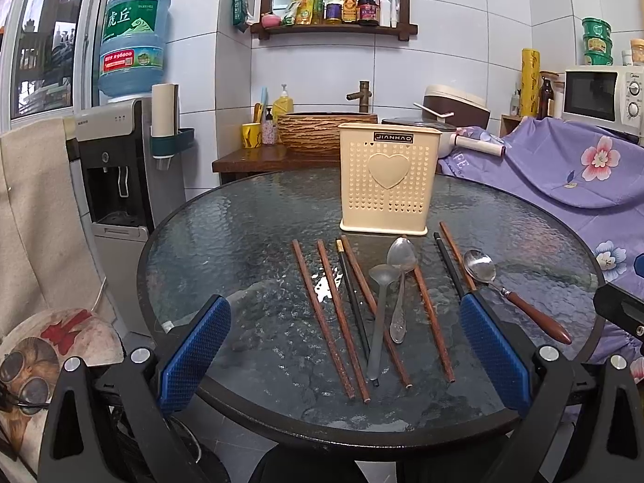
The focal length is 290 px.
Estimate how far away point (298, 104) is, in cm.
128.6
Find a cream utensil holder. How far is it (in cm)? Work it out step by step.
Location: (389, 163)
Edges: (341, 176), (433, 182)
Size in pixels = √((433 - 341)² + (182 - 176)²) = 92 px
Real size ≈ 13.0 cm
Distance = focal length · real size / size in pixels = 290 · 13.0 / 92 = 41.0 cm
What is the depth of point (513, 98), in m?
1.228
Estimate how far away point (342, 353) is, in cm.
21.4
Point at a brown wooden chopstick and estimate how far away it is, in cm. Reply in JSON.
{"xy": [347, 247], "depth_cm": 37.1}
